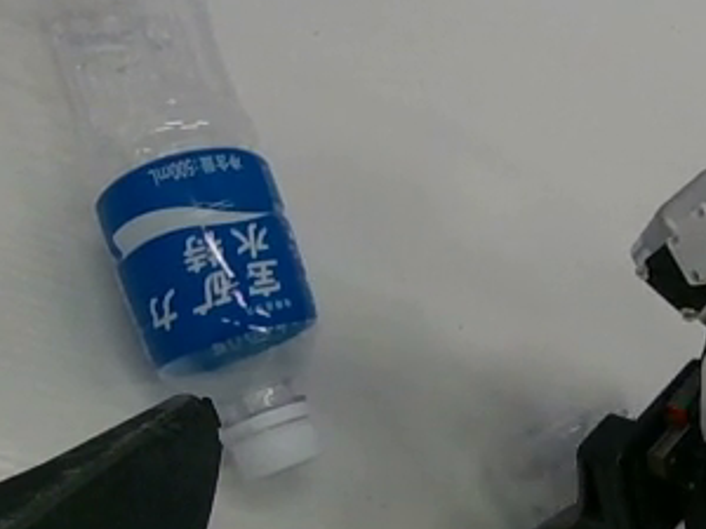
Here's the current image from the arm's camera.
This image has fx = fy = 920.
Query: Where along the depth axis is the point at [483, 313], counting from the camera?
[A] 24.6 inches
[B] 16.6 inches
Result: B
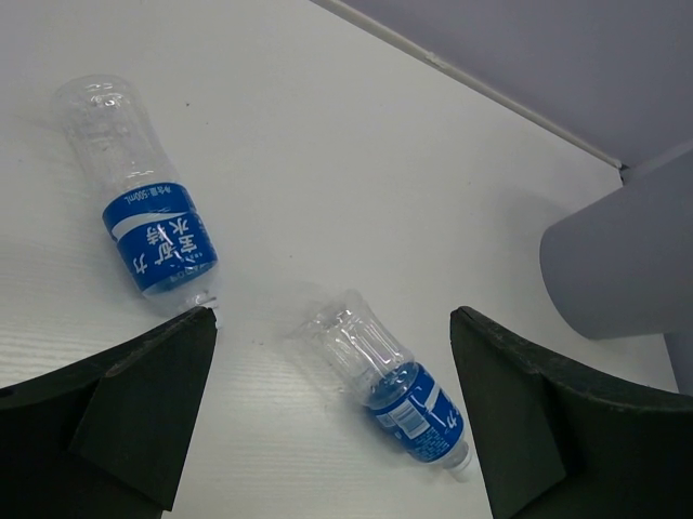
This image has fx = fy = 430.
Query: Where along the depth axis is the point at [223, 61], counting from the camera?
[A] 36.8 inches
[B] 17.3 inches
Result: B
